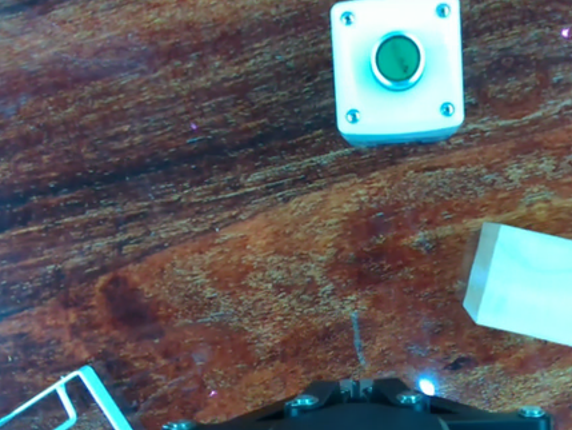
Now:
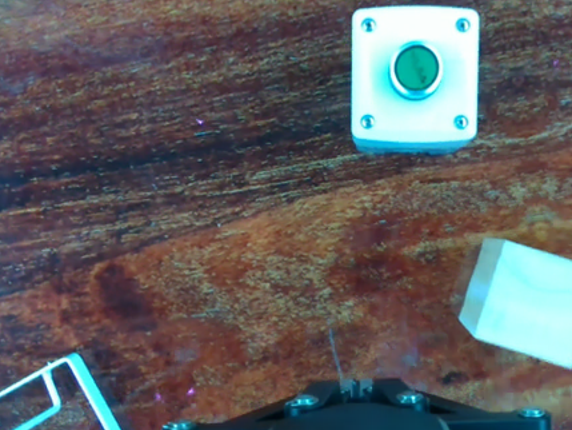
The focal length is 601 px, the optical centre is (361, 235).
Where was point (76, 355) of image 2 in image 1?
[88, 368]
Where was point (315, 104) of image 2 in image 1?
[304, 102]
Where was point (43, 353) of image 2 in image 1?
[56, 367]
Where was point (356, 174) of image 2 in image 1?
[350, 168]
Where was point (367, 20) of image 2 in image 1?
[346, 14]
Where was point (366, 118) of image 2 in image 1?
[351, 113]
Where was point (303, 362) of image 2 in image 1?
[310, 359]
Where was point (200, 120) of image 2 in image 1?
[191, 127]
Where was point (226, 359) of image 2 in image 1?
[234, 361]
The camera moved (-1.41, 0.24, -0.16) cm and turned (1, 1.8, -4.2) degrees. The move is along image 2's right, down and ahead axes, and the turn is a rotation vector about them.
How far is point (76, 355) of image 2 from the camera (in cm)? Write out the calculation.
In image 1: (88, 368)
Lens distortion: small
Without the rotation = (88, 368) rotated by (-1, -1.8, 4.2) degrees = (54, 360)
Disparity in x = 54 − 76 = -22 px
Pixels from centre = 54 − 361 = -307 px
Depth = (focal length × move right − pixels from centre × move ahead) / disparity = (601 × (-1.41) − (-307) × (-0.16)) / (-22) = (-847.41 − 49.12) / (-22) = -896.53 / (-22) = 40.8 cm
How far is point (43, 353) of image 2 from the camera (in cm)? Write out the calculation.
In image 1: (56, 367)
Lens distortion: small
Without the rotation = (56, 367) rotated by (-1, -1.8, 4.2) degrees = (21, 356)
Disparity in x = 21 − 43 = -22 px
Pixels from centre = 21 − 361 = -340 px
Depth = (focal length × move right − pixels from centre × move ahead) / disparity = (601 × (-1.41) − (-340) × (-0.16)) / (-22) = (-847.41 − 54.4) / (-22) = -901.81 / (-22) = 41.0 cm
